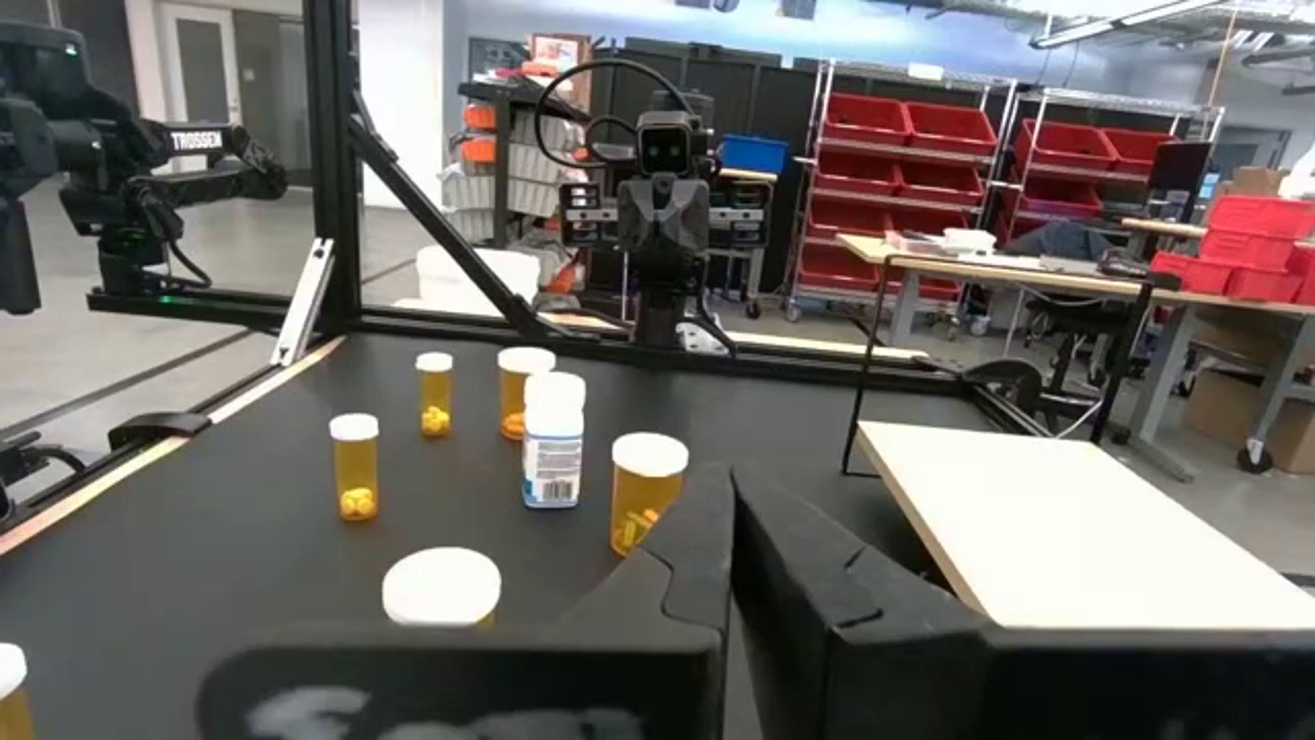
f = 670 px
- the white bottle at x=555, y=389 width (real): 0.037m.
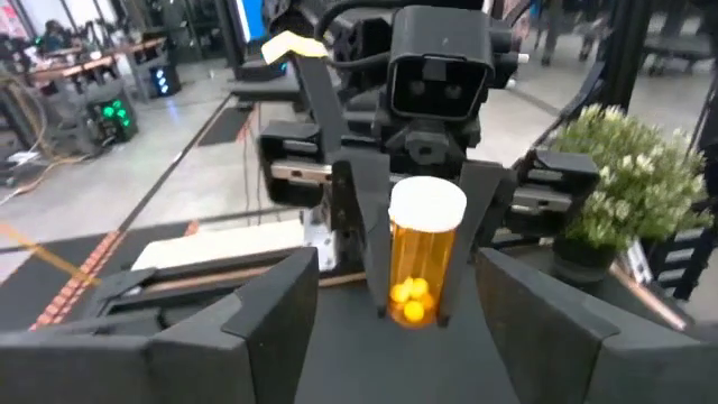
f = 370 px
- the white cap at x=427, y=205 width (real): 0.026m.
